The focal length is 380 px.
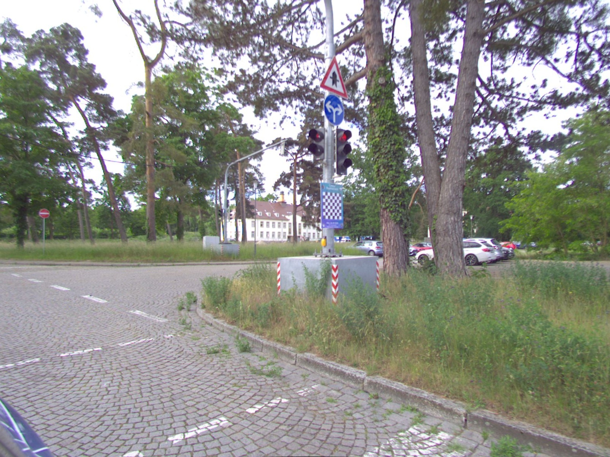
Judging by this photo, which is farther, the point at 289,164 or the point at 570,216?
the point at 289,164

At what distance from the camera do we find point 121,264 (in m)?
23.8

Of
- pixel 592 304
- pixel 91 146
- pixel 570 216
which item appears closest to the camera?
pixel 592 304

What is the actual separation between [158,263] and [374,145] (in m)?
18.6

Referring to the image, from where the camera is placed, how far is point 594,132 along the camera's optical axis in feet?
77.9

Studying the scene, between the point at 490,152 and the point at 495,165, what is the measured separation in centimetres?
94

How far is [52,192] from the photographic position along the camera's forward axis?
98.9 ft

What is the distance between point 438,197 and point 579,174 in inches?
734

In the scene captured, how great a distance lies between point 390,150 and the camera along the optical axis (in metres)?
9.64

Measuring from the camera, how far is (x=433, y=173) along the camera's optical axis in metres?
10.1

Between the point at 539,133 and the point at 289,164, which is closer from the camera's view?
the point at 539,133

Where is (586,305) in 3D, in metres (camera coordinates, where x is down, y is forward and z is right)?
(1.29, 6.40, 4.81)

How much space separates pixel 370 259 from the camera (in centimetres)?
708

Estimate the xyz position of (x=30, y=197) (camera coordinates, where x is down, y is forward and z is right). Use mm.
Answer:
(-2322, 29236, -20840)

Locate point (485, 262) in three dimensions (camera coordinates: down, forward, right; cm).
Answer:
(87, 983, 471)

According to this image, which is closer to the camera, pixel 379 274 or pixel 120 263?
pixel 379 274

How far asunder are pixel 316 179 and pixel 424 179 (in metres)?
29.9

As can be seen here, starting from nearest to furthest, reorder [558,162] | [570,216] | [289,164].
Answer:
[558,162] < [570,216] < [289,164]

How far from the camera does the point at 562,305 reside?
6316mm

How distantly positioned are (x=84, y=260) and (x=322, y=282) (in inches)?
899

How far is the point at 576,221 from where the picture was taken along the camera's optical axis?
2329 centimetres

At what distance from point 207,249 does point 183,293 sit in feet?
56.1

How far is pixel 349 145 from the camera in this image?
23.3ft
